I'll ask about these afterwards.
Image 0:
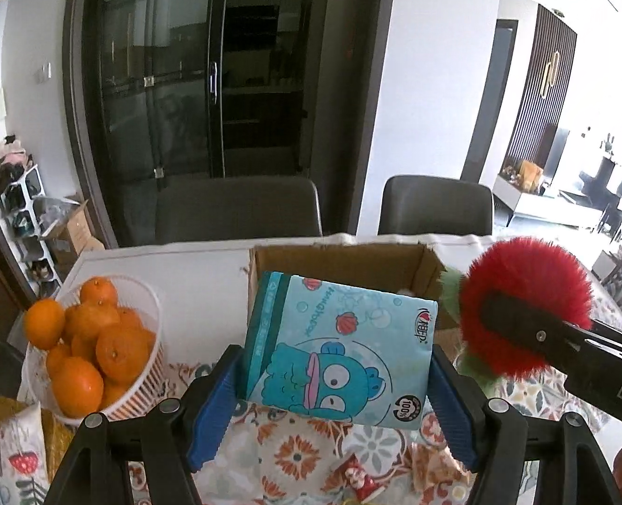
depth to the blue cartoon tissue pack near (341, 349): 0.1 metres
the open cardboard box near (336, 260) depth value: 0.4 metres
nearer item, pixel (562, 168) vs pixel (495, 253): Pixel (495, 253)
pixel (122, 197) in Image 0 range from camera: 1.4 metres
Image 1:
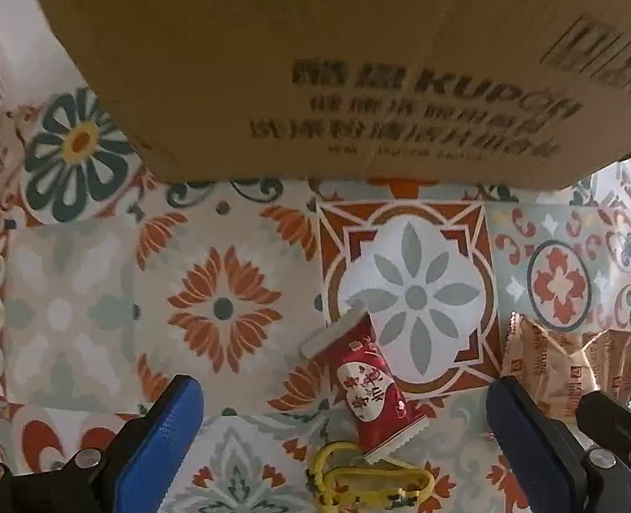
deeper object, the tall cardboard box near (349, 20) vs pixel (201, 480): Pixel (201, 480)
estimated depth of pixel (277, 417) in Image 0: 0.3 metres
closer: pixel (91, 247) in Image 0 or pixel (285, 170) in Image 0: Pixel (91, 247) in Image 0
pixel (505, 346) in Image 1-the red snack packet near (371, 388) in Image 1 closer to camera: The red snack packet near (371, 388) in Image 1
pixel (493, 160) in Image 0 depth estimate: 2.4 metres
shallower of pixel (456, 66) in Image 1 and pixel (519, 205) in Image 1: Pixel (456, 66) in Image 1
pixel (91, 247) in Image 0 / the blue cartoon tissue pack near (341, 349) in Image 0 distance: 1.8 metres
